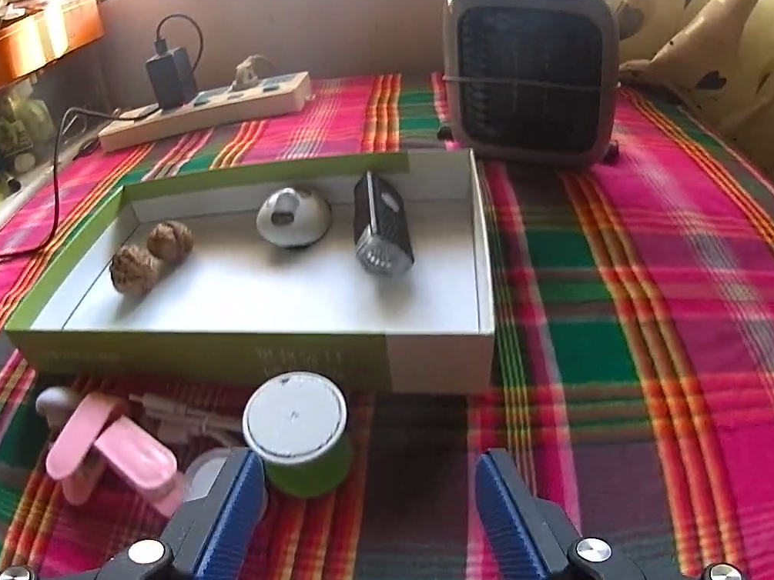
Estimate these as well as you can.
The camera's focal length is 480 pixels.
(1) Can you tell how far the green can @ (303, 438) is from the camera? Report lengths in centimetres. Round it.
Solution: 14 centimetres
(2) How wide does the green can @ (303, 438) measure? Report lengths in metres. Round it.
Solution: 0.03 metres
